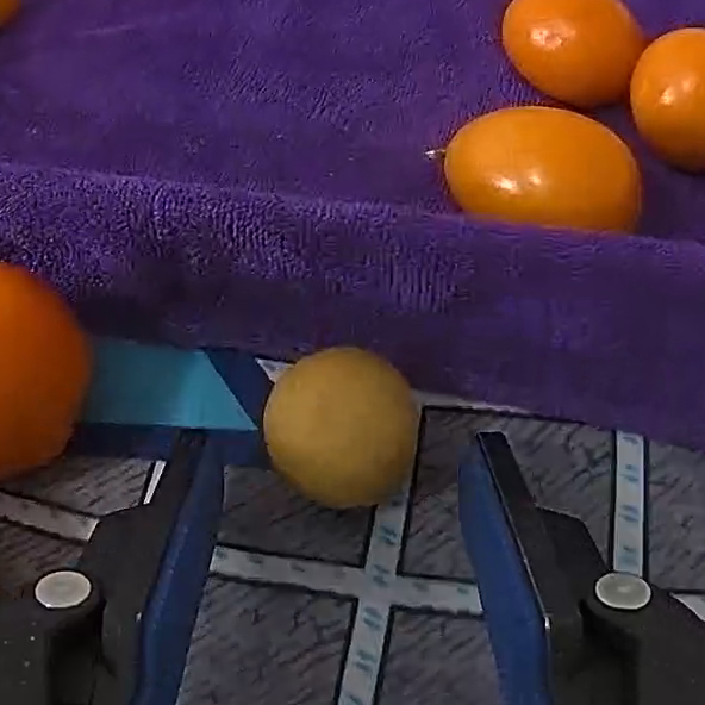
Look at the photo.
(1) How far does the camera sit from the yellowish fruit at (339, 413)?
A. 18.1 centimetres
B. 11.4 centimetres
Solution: B. 11.4 centimetres
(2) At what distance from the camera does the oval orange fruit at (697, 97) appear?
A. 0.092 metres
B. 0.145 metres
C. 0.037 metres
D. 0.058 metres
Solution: B. 0.145 metres
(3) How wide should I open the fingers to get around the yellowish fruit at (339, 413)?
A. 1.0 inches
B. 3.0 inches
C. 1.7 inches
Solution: A. 1.0 inches
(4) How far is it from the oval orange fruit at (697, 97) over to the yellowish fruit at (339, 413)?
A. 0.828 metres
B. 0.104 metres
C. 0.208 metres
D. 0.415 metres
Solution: B. 0.104 metres
